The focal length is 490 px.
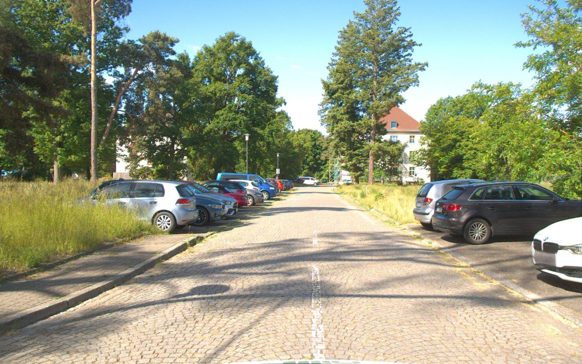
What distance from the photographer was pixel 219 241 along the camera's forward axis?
13.0m

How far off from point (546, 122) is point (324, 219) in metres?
8.57

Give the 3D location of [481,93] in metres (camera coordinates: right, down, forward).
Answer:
(6.95, -3.05, 18.28)

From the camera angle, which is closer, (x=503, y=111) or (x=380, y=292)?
(x=380, y=292)

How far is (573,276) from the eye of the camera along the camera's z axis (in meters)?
6.82

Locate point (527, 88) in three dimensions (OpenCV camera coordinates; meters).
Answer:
(9.23, -3.45, 19.47)

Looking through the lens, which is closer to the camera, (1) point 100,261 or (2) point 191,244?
(1) point 100,261

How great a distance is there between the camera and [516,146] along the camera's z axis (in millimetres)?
16703

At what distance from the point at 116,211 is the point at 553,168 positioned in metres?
14.9

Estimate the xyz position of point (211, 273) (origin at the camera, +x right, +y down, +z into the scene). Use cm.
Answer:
(-146, 154, 843)

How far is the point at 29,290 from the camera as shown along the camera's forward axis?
6841mm

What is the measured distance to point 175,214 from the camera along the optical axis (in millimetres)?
13993

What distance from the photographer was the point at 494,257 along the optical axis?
9.96m

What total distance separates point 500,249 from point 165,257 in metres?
7.28

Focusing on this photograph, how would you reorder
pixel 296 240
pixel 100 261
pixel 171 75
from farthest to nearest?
pixel 171 75 > pixel 296 240 > pixel 100 261

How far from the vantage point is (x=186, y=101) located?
79.4m

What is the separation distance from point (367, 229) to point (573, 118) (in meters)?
8.64

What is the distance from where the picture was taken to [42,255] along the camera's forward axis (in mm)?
8145

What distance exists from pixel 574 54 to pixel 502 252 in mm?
8276

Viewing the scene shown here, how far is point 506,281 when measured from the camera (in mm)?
7932

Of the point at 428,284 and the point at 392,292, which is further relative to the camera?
the point at 428,284

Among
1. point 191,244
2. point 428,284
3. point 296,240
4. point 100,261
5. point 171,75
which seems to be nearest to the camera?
point 428,284

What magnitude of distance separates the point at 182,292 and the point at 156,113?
5919 centimetres
